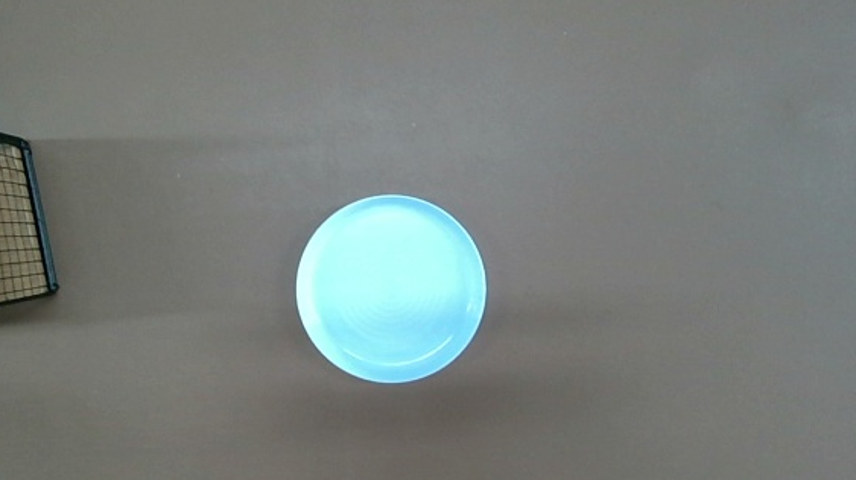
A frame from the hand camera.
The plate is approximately 18.4 cm in width.
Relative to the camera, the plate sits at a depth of 58.9 cm.
